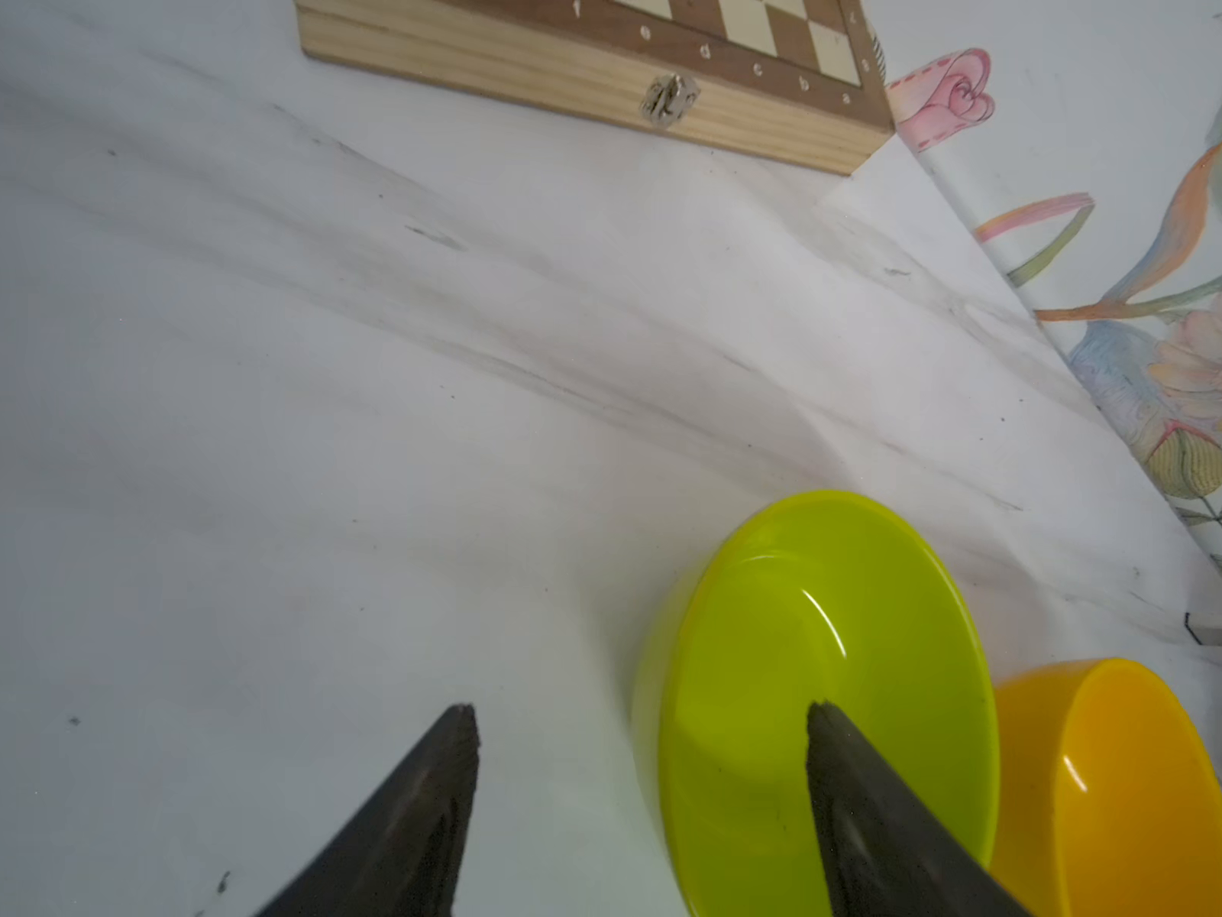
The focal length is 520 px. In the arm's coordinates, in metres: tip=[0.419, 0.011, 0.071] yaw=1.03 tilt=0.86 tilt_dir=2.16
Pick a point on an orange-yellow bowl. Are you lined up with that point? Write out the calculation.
Orange-yellow bowl: pixel (1112, 810)
Spot straight below the gripper: (543, 696)
Offset right in the image ≈ 0.224 m
Offset up in the image ≈ -0.051 m
Image right, in the arm's axes = (cos(yaw), sin(yaw)) = (cos(1.03), sin(1.03)) = (0.515, 0.857)
Image up, in the arm's axes = (-sin(yaw), cos(yaw)) = (-0.857, 0.515)
Move = offset right * image right + offset up * image up = 0.224 * (0.515, 0.857) + (-0.051) * (-0.857, 0.515) = (0.159, 0.166) m
Goal = tip + move = (0.419, 0.011) + (0.159, 0.166) = (0.578, 0.177) m
Length of the move = sqrt(0.159^2 + 0.166^2) = 0.230 m
Lined up (within 0.02 m)? 0.230 >= 0.02, so no
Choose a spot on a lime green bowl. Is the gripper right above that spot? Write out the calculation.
Lime green bowl: pixel (822, 609)
Spot straight below the gripper: (543, 696)
Offset right in the image ≈ 0.097 m
Offset up in the image ≈ 0.021 m
Image right, in the arm's axes = (cos(yaw), sin(yaw)) = (cos(1.03), sin(1.03)) = (0.515, 0.857)
Image up, in the arm's axes = (-sin(yaw), cos(yaw)) = (-0.857, 0.515)
Move = offset right * image right + offset up * image up = 0.097 * (0.515, 0.857) + 0.021 * (-0.857, 0.515) = (0.032, 0.094) m
Goal = tip + move = (0.419, 0.011) + (0.032, 0.094) = (0.451, 0.105) m
Length of the move = sqrt(0.032^2 + 0.094^2) = 0.099 m
Lined up (within 0.02 m)? 0.099 >= 0.02, so no
